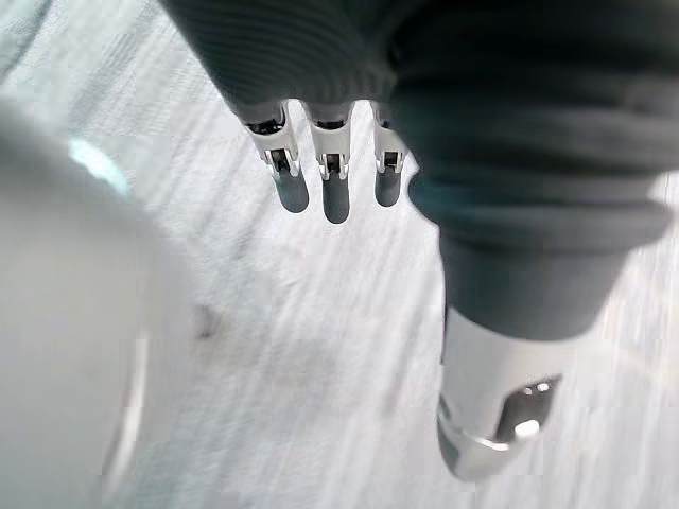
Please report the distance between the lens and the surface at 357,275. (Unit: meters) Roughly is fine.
0.60 meters

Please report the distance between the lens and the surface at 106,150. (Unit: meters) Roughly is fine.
0.45 meters

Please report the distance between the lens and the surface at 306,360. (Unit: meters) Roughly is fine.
0.54 meters

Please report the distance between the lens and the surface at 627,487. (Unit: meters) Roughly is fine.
0.96 meters

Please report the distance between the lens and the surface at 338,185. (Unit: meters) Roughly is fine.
0.18 meters

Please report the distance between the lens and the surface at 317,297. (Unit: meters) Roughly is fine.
0.57 meters

